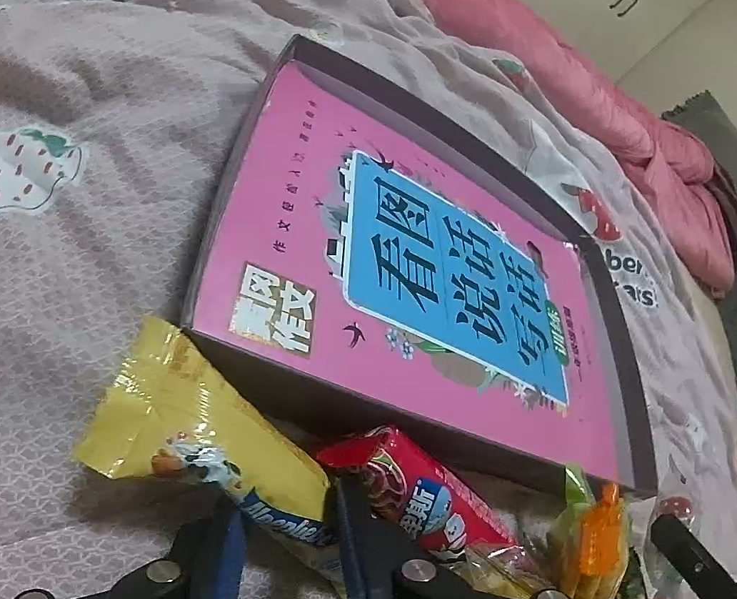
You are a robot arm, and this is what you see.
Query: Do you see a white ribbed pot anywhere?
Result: No
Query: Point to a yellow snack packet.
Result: (198,428)
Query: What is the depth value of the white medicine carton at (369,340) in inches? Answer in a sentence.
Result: I don't see the white medicine carton anywhere in the frame.
